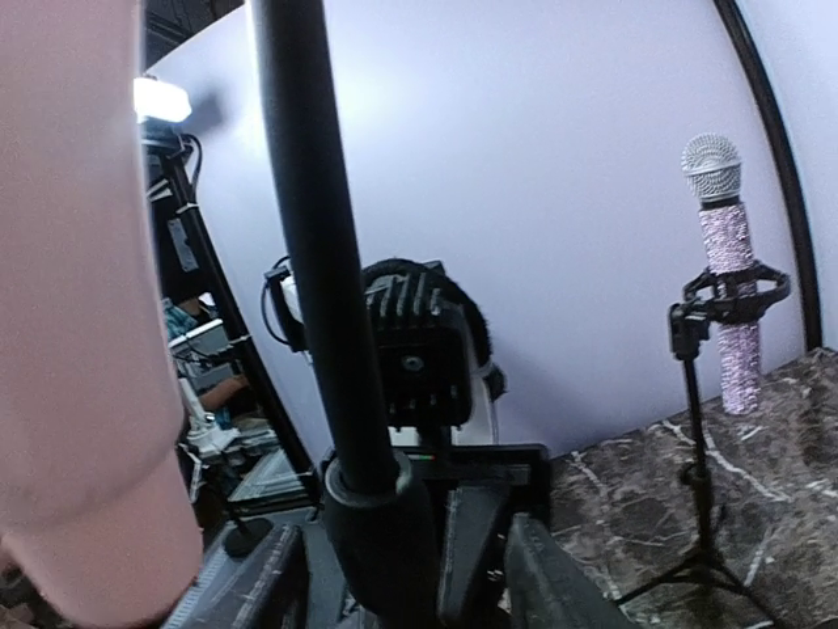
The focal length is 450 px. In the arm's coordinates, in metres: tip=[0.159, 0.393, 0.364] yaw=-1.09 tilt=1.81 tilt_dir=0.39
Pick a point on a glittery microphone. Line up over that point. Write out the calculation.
Glittery microphone: pixel (711, 163)
Where the gripper would land: (416, 560)
Error right in the image ≈ 0.260 m
Error up in the image ≈ 0.208 m
Image right, in the arm's axes = (cos(yaw), sin(yaw)) = (cos(-1.09), sin(-1.09)) = (0.462, -0.887)
Image up, in the arm's axes = (-sin(yaw), cos(yaw)) = (0.887, 0.462)
Move = error right * image right + error up * image up = 0.260 * (0.462, -0.887) + 0.208 * (0.887, 0.462) = (0.305, -0.135) m
Goal = tip + move = (0.159, 0.393) + (0.305, -0.135) = (0.464, 0.258) m
Length of the move = sqrt(0.305^2 + (-0.135)^2) = 0.334 m
Lined up before moving (within 0.02 m)? 0.334 >= 0.02, so no
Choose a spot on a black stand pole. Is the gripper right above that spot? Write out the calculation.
Black stand pole: pixel (705, 569)
Where the gripper would land: (416, 560)
Error right in the image ≈ 0.190 m
Error up in the image ≈ 0.183 m, ignoring height (the point only appears below the landing spot because of the viewpoint)
Image right, in the arm's axes = (cos(yaw), sin(yaw)) = (cos(-1.09), sin(-1.09)) = (0.462, -0.887)
Image up, in the arm's axes = (-sin(yaw), cos(yaw)) = (0.887, 0.462)
Move = error right * image right + error up * image up = 0.190 * (0.462, -0.887) + 0.183 * (0.887, 0.462) = (0.250, -0.084) m
Goal = tip + move = (0.159, 0.393) + (0.250, -0.084) = (0.409, 0.309) m
Length of the move = sqrt(0.250^2 + (-0.084)^2) = 0.264 m
Lined up (within 0.02 m)? 0.264 >= 0.02, so no
